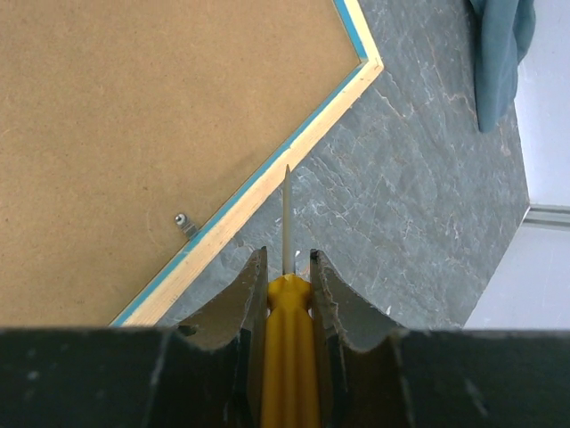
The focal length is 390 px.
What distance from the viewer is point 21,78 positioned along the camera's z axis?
0.553 feet

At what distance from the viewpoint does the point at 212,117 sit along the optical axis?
227 mm

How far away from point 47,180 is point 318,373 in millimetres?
156

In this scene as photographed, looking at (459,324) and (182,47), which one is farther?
(459,324)

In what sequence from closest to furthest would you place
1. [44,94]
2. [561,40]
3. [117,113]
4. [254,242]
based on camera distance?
1. [44,94]
2. [117,113]
3. [254,242]
4. [561,40]

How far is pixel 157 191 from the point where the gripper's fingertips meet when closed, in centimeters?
9.9

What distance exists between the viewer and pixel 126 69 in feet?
0.638

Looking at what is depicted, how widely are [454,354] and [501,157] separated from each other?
58.2 cm

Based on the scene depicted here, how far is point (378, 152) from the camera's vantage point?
0.348 meters

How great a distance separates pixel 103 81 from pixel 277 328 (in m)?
0.154

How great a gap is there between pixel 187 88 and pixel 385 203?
0.711ft

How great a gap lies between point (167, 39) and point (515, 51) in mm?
462

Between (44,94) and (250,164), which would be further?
(250,164)

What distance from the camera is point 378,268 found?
1.198 feet

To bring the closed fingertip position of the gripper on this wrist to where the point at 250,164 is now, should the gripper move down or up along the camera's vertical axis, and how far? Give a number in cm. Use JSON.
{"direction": "up", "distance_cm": 4.9}

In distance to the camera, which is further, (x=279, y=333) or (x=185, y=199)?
(x=185, y=199)

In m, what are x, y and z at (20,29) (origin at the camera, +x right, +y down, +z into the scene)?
(-0.113, -0.079, 0.167)

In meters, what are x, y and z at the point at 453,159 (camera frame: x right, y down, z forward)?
(0.195, -0.063, 0.439)

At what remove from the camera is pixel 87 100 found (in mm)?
185

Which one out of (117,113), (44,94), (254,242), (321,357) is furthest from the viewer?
(254,242)

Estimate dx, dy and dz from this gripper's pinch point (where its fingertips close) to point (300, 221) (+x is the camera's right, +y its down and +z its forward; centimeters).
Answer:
(0.9, -1.1, 14.5)

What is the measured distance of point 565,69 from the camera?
0.502 meters

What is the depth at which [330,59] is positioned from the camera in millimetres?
284

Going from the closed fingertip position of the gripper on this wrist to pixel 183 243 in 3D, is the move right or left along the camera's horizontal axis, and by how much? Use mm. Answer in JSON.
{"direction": "left", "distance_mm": 61}

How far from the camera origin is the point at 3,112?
0.166m

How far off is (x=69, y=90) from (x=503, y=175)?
54.5cm

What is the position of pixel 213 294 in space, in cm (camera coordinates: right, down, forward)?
(-4.6, 5.2, 25.1)
